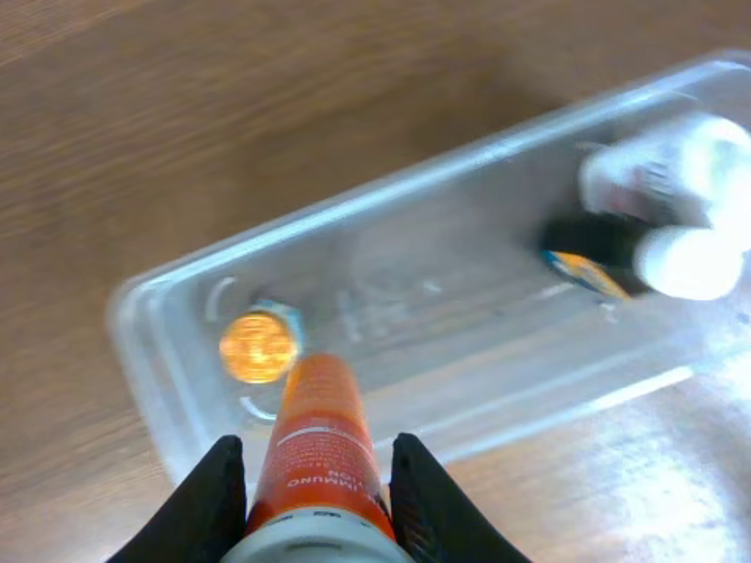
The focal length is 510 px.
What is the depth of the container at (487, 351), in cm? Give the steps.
Physical span ≈ 19.3 cm
Edge pixels: (430, 160), (529, 434)
Span in the image = sqrt((529 - 430)^2 + (434 - 160)^2) = 291 px
Depth = focal length * physical span / span in the image = 510 * 19.3 / 291 = 33.8 cm
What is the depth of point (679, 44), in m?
0.314
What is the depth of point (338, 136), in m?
0.325
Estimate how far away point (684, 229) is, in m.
0.215
